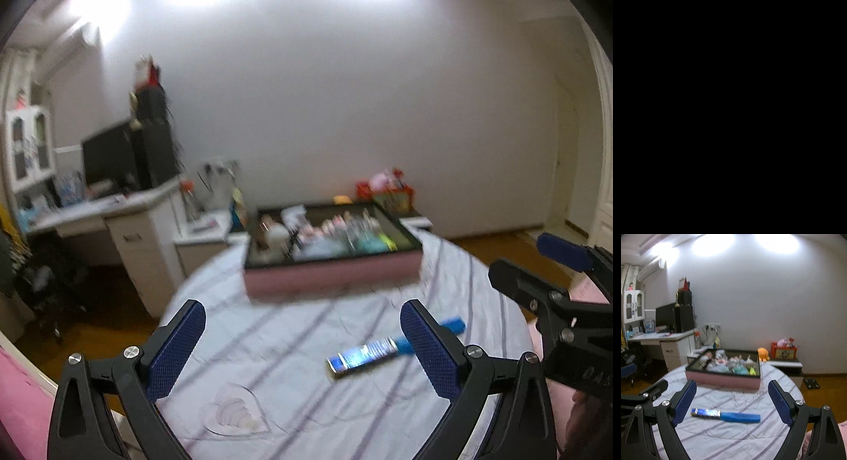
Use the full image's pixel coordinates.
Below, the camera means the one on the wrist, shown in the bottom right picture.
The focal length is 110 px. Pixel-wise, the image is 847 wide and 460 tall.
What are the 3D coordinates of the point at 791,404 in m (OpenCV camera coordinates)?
(0.047, 0.046, 0.069)

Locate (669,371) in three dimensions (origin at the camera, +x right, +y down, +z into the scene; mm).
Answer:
(-888, 324, 1261)

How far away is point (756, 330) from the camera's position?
1437 millimetres

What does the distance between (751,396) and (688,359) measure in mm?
1200

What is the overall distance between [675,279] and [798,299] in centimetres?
196.0

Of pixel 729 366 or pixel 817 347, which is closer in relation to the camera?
pixel 729 366

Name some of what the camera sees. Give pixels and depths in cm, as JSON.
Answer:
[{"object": "table", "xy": [733, 439], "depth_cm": 16.8}]

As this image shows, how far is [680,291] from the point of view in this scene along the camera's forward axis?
117.3 centimetres

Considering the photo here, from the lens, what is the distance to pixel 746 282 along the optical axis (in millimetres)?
1259

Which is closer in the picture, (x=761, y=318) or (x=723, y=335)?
(x=761, y=318)

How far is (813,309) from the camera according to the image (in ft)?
3.887

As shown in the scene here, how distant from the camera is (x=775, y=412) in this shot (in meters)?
0.235

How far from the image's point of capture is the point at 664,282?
55.98 inches

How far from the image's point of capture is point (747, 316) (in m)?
1.402

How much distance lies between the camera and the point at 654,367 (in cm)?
176.1

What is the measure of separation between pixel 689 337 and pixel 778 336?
1.207 m

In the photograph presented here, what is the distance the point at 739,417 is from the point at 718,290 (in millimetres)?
1510

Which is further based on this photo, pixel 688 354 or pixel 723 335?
pixel 723 335
